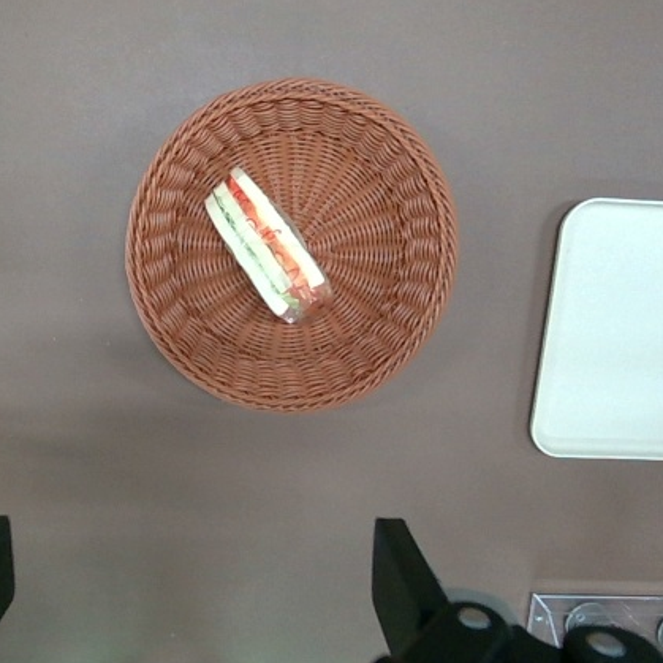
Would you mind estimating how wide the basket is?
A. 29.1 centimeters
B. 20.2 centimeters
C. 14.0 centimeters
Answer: A. 29.1 centimeters
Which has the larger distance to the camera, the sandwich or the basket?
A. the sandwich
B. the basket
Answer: B. the basket
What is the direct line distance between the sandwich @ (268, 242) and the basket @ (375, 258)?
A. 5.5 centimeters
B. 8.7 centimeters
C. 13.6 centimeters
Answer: C. 13.6 centimeters
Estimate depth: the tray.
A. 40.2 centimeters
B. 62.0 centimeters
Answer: B. 62.0 centimeters
